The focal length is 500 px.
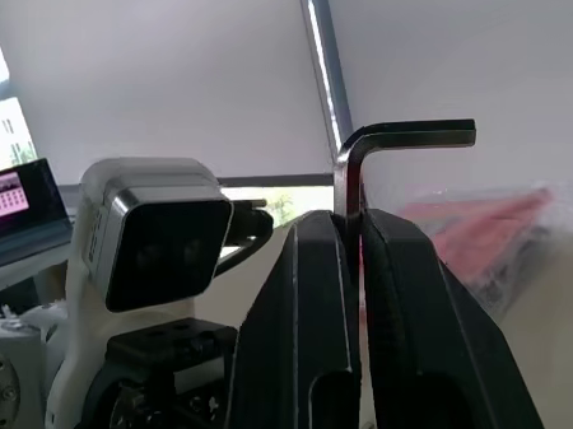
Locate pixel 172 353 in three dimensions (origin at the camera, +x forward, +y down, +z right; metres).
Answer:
(0.157, 0.043, -0.036)

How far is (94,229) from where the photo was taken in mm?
157

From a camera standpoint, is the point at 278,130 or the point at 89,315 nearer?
the point at 89,315

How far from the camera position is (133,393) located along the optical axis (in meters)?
0.15

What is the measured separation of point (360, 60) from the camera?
0.89m

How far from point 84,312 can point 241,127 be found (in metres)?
0.98

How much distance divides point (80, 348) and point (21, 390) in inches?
2.23

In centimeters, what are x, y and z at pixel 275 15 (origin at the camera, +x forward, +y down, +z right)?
(95.3, -38.0, -2.1)

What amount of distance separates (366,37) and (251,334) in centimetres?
87.5

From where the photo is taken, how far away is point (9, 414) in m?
0.20

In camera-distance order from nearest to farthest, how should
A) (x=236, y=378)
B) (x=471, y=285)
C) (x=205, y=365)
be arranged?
(x=236, y=378), (x=205, y=365), (x=471, y=285)

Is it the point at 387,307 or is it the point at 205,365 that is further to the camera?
the point at 205,365

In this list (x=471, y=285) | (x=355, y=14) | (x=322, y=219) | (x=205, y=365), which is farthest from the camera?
(x=355, y=14)

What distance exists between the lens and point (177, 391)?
154mm

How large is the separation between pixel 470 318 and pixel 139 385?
0.376 feet

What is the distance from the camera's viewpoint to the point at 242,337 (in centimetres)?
6.8

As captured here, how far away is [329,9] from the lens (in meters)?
0.88

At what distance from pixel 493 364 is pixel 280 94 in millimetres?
1000

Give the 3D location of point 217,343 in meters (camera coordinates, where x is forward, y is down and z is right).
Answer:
(0.169, 0.043, -0.023)

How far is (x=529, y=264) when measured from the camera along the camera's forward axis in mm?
552

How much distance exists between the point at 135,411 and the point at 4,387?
0.09 meters

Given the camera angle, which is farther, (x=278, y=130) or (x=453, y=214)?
(x=278, y=130)

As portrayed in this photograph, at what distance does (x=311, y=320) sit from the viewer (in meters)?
0.06
